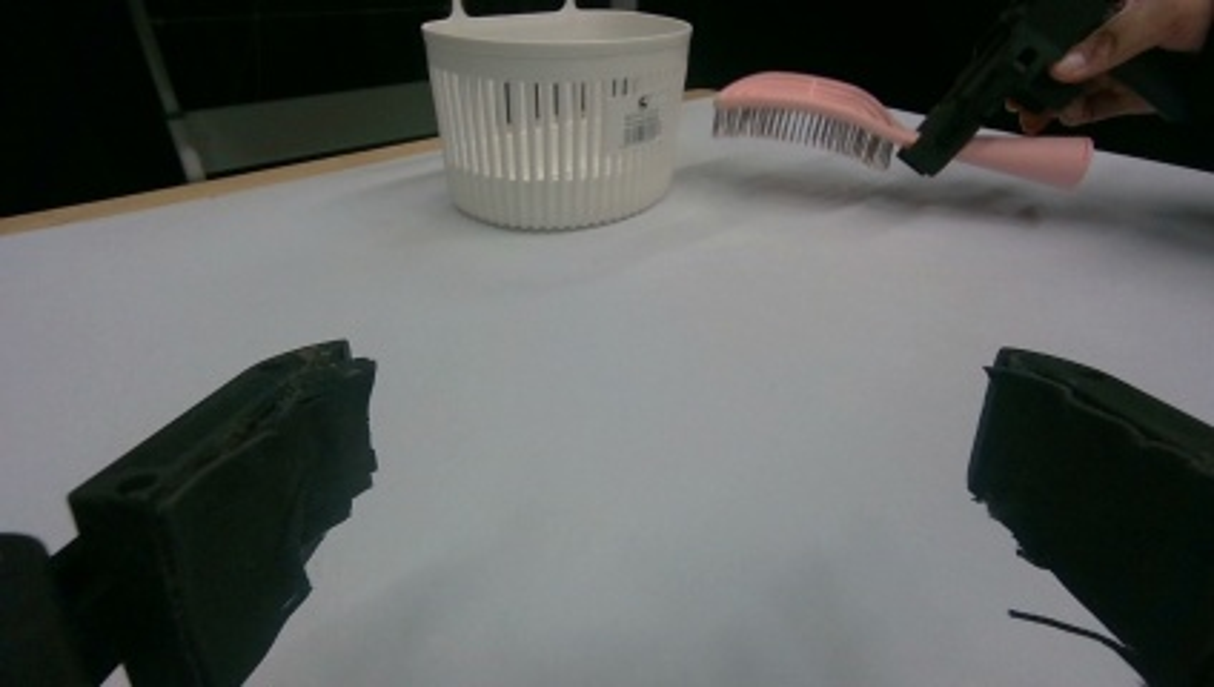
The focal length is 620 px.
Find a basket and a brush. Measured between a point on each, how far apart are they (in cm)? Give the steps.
Basket: pixel (551, 127), depth ~ 32.6 cm
Brush: pixel (803, 107), depth ~ 38.0 cm
Difference across the image ~ 15.3 cm
Depth difference = 38.0 - 32.6 = 5.4 cm
Straight-line distance = sqrt(difference across the image**2 + depth difference**2) = sqrt(15.3**2 + 5.4**2) = 16.2 cm
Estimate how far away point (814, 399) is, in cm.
23.9
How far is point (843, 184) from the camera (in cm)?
44.6
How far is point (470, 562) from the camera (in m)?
0.175
